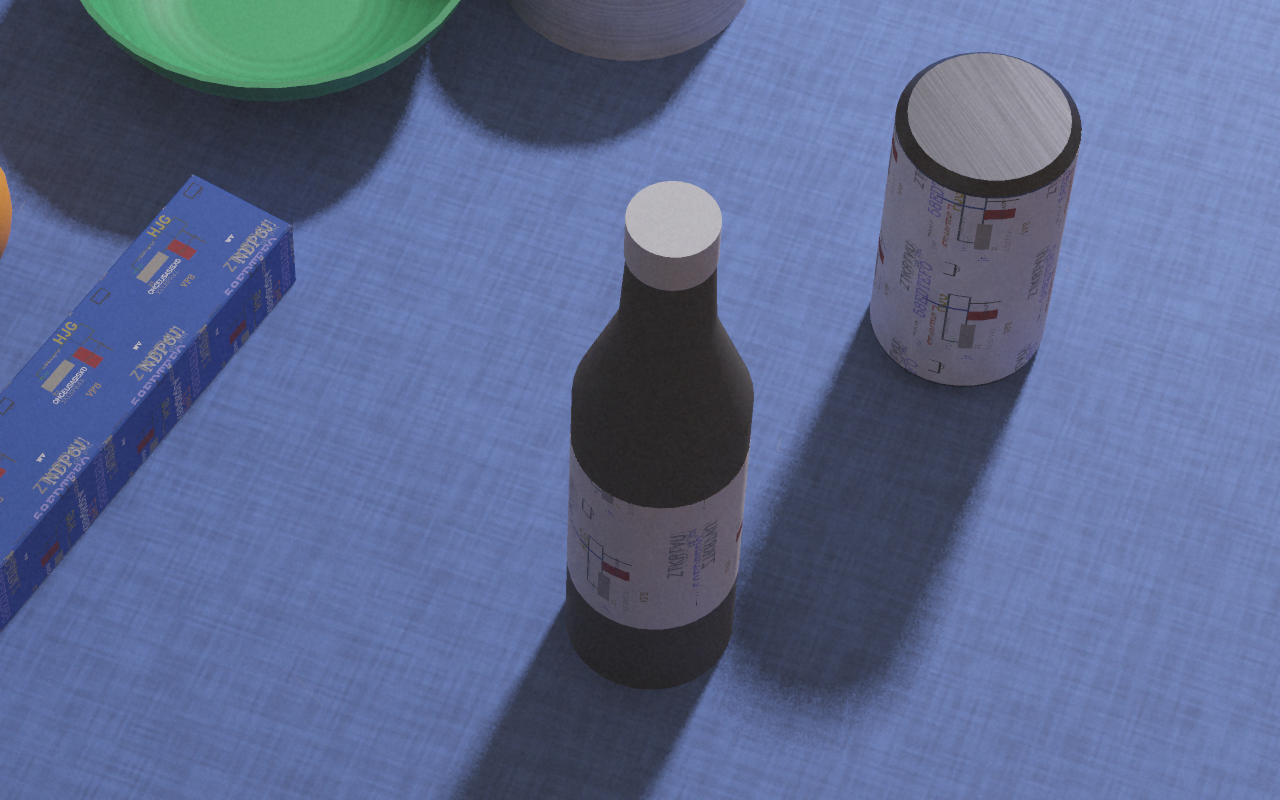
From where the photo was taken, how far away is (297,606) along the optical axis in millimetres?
1401

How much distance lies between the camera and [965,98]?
4.554ft

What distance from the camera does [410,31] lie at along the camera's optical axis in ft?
5.045

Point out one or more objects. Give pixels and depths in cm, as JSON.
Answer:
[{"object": "can", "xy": [973, 217], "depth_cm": 137.8}]

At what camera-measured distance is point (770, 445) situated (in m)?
1.448

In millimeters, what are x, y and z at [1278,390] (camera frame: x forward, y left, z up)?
(1469, -239, 4)

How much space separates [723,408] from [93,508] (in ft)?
0.880

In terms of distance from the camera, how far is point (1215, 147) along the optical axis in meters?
1.536

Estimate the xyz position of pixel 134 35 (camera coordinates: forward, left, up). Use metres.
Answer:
(1.530, 0.197, 0.142)

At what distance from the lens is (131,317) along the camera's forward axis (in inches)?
56.25

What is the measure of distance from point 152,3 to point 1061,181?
1.280 ft

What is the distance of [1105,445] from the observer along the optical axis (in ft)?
4.765

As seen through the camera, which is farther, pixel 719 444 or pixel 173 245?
pixel 173 245

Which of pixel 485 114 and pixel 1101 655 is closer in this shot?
pixel 1101 655

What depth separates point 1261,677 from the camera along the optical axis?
139.6 cm

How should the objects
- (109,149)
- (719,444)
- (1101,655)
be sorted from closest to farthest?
(719,444)
(1101,655)
(109,149)

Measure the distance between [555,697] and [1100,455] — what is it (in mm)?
227

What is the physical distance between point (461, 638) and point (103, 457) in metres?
0.143
